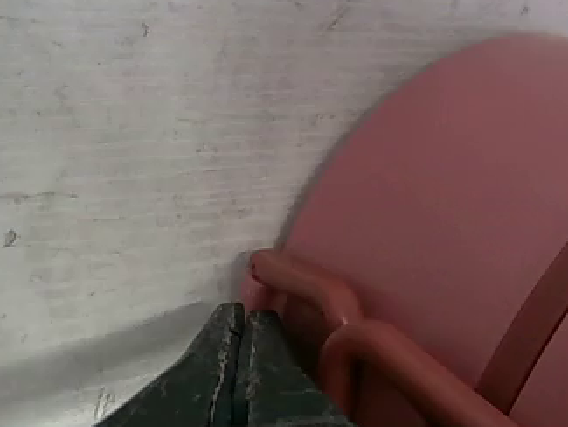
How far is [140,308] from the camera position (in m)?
0.147

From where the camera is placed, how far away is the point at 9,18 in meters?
0.115

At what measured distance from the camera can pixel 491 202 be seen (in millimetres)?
120

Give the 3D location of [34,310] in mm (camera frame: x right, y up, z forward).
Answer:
(-50, -19, 134)

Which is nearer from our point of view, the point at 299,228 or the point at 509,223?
the point at 509,223

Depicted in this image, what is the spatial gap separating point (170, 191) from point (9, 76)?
3.8 centimetres

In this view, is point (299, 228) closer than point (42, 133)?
No

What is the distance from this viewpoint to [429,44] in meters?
0.163

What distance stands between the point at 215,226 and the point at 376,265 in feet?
0.124

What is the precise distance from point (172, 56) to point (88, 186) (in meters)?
0.029

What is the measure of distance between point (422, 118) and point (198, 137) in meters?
0.047

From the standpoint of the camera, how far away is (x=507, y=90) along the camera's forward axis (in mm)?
138

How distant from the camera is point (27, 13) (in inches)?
4.57

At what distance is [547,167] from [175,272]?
3.06 inches

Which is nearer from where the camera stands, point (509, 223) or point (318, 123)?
point (509, 223)

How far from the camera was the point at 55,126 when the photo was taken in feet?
0.409

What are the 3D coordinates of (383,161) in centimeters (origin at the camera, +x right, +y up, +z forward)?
(2.1, 1.1, 14.3)

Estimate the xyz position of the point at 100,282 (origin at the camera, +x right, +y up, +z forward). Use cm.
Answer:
(-3.8, -1.4, 14.0)

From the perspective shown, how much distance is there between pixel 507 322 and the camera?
0.108 metres

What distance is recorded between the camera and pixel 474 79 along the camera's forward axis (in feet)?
0.479

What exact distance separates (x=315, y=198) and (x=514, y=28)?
0.232 feet
